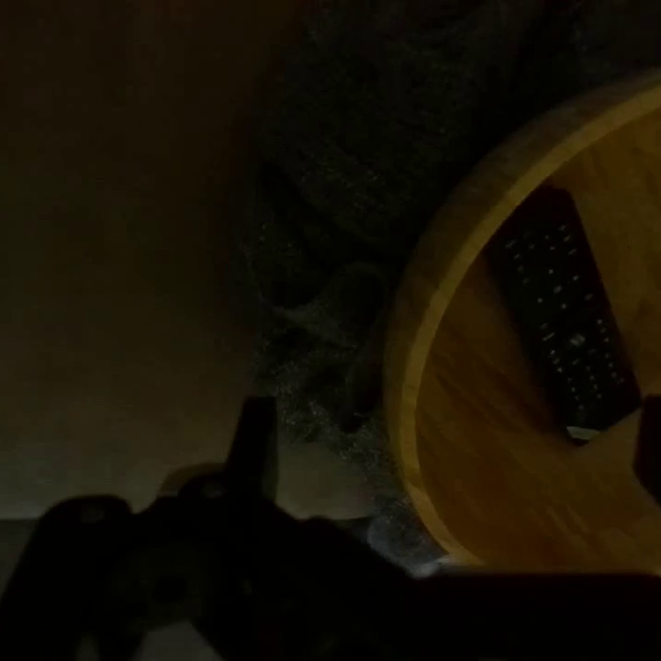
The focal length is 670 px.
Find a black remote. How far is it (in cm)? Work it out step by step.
Pixel: (541, 260)
Edge pixels: (518, 331), (607, 298)
Apparent span = √((607 - 518)² + (331 - 298)²) = 95 px
Physical span ≈ 4.9 cm
Distance = focal length × physical span / apparent span = 670 × 4.9 / 95 = 34.6 cm
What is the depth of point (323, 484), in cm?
54.8
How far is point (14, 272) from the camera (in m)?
0.401
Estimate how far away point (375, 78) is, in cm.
33.1
